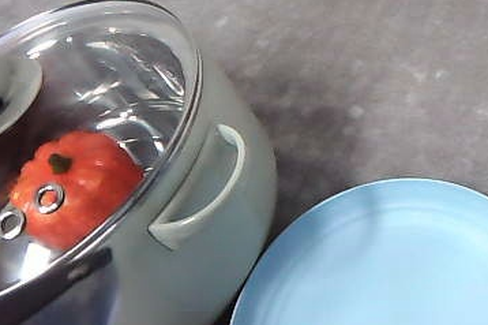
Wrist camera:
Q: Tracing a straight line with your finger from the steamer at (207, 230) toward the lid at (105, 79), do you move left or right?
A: left
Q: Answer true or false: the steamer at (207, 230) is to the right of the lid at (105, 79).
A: true
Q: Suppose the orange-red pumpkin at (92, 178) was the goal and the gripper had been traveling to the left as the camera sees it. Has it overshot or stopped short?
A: stopped short
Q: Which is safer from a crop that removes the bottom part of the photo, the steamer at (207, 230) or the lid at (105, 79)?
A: the lid
